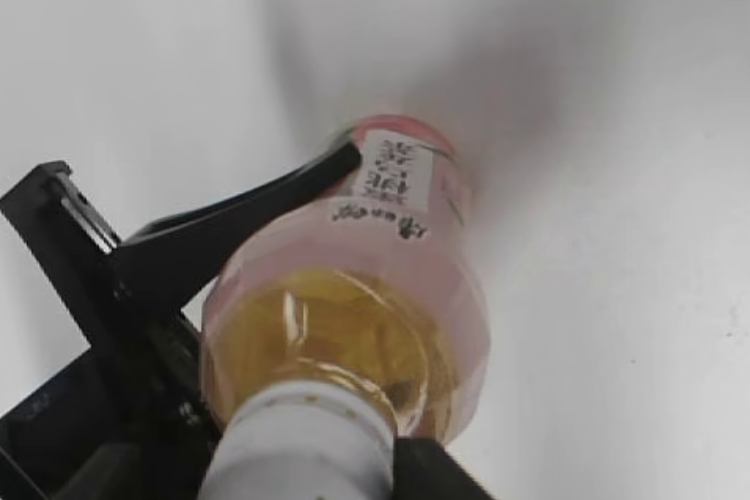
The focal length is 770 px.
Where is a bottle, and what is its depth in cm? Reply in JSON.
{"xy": [349, 340], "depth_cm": 14.2}
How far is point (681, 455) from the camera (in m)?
0.296
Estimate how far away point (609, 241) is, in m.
0.286
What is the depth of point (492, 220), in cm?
31.0
